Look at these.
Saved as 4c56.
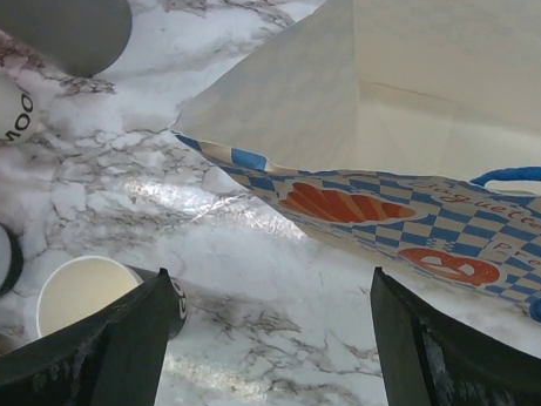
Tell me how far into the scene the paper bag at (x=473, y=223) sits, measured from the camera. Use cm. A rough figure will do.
18
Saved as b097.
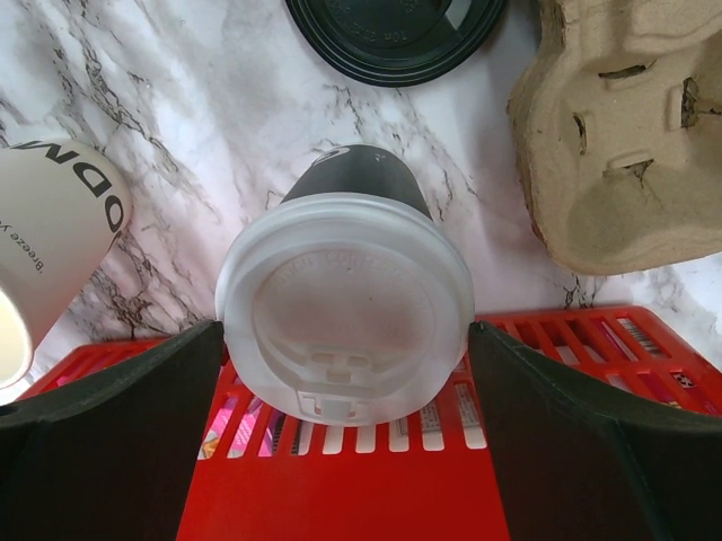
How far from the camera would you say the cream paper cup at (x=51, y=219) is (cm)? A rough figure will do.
19
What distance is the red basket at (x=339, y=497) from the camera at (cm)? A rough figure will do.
17
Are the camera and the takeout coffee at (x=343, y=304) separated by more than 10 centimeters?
yes
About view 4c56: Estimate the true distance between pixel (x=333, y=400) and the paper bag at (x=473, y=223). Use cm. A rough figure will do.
26
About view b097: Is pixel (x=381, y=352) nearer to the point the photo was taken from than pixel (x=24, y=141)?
yes
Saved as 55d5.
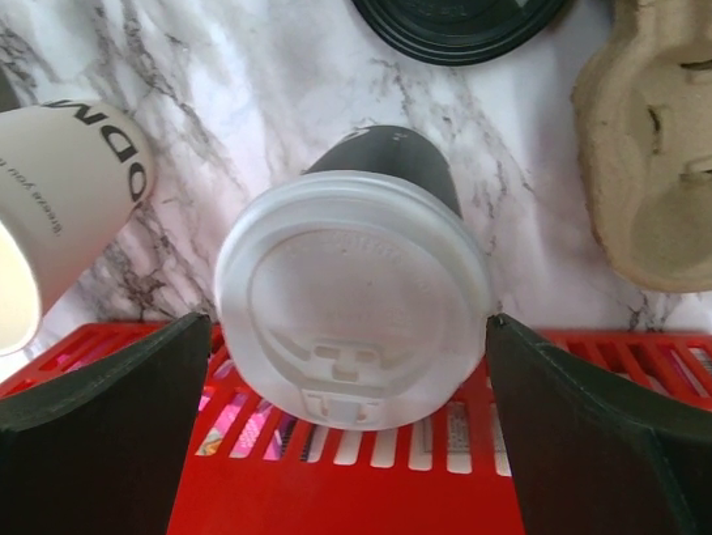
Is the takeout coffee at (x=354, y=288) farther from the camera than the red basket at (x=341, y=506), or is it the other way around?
red basket
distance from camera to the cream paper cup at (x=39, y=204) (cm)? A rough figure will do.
19
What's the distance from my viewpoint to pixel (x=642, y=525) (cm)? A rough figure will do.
7
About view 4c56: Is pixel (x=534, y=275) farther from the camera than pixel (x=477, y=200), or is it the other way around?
pixel (x=534, y=275)
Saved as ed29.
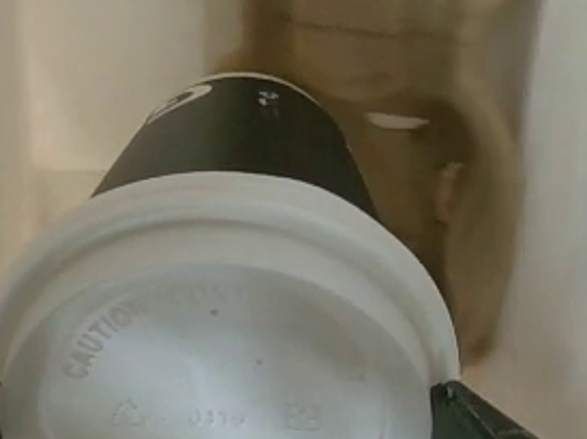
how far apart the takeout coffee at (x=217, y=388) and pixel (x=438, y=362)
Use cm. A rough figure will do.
4
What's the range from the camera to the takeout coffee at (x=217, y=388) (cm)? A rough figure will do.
14
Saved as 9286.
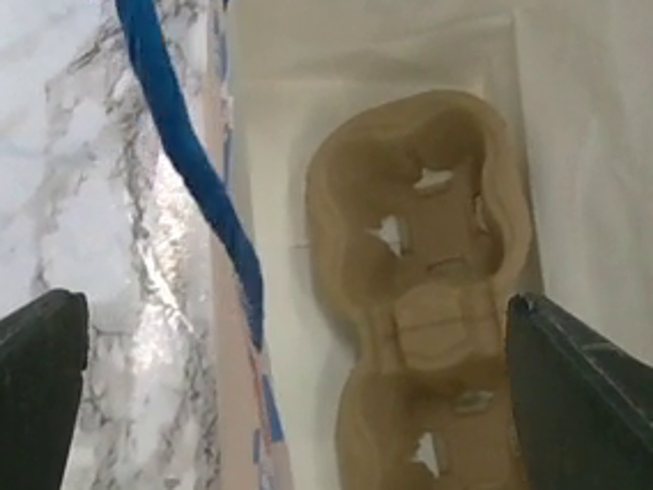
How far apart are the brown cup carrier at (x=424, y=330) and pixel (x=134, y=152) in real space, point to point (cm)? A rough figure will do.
18
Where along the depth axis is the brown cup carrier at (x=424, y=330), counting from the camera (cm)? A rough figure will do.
40
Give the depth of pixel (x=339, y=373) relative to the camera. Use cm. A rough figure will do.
45
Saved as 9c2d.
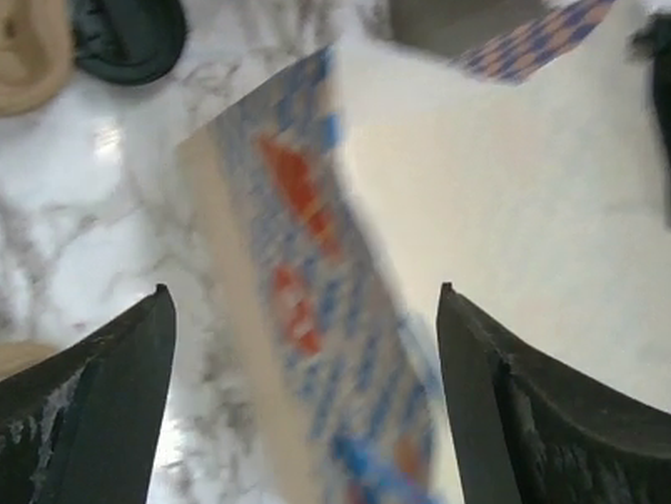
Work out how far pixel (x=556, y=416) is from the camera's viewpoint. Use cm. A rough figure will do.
8
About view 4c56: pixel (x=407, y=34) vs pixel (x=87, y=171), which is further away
pixel (x=87, y=171)
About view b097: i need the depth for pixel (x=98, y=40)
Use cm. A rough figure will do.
21
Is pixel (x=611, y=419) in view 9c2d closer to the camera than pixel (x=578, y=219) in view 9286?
yes
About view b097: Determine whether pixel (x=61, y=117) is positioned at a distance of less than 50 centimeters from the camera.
yes
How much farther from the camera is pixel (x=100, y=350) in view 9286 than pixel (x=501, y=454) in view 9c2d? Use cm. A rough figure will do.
34
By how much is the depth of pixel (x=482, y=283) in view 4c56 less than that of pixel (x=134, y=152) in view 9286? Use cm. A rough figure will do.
23
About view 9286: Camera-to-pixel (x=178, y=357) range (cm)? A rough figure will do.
44
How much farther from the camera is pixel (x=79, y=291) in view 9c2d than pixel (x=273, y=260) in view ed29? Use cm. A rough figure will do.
31
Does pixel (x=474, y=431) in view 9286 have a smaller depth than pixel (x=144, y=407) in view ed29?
no
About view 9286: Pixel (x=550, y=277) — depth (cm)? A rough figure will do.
39
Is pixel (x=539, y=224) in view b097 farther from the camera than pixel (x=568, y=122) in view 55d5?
no
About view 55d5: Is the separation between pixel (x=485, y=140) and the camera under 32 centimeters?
yes
